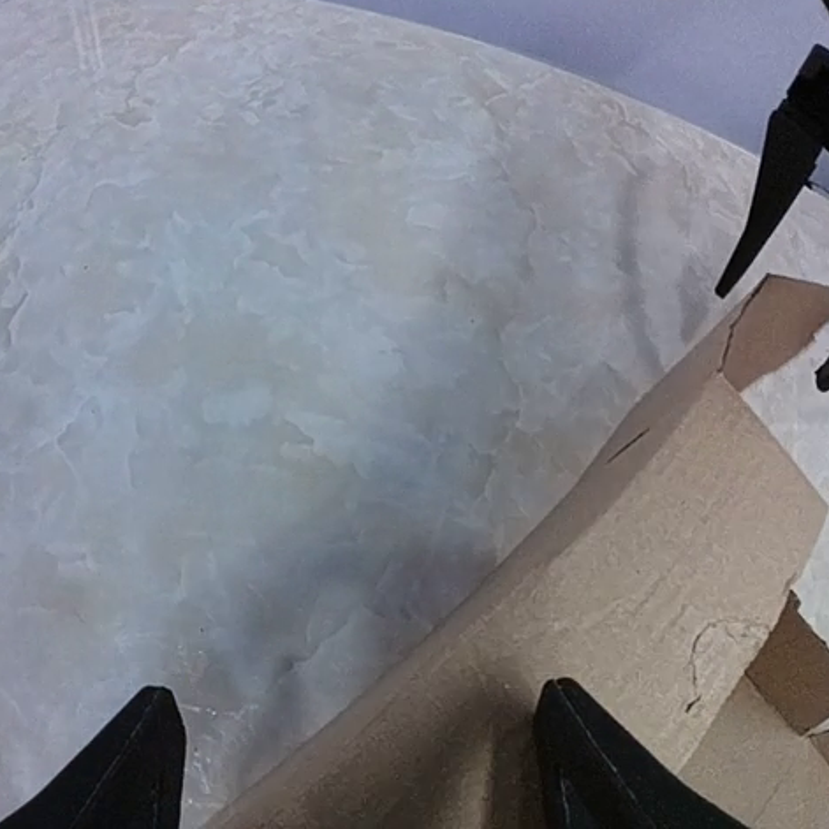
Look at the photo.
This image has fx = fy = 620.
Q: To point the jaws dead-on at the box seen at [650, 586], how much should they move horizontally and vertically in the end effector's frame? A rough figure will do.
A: 6 cm right; 1 cm up.
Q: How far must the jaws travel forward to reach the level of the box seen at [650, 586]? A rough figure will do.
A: 2 cm.
